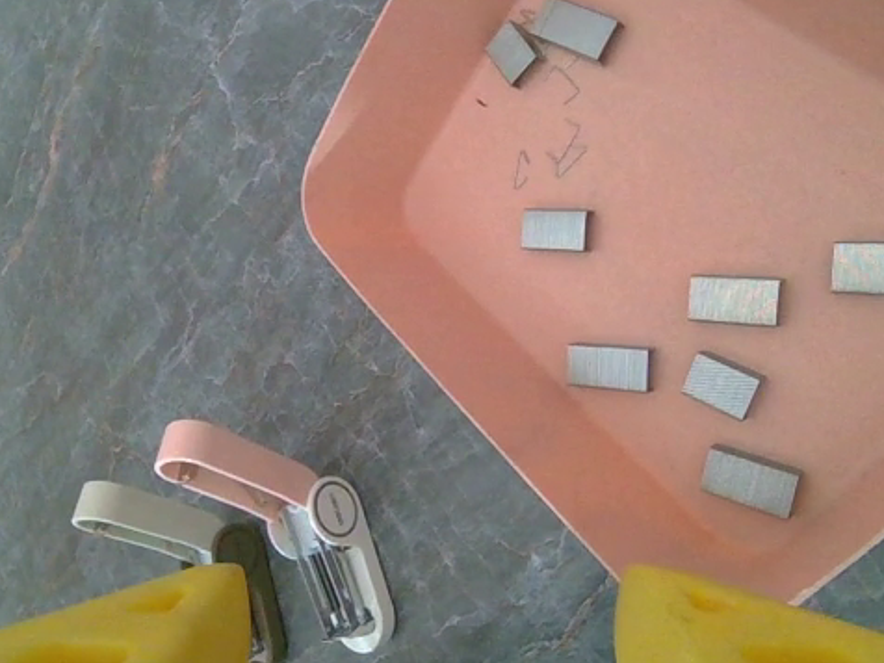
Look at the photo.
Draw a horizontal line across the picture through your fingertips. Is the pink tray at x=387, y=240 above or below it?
Above
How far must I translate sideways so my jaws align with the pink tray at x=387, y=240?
Left 1.6 centimetres
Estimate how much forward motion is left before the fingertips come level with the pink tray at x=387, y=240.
Approx. 16.9 centimetres
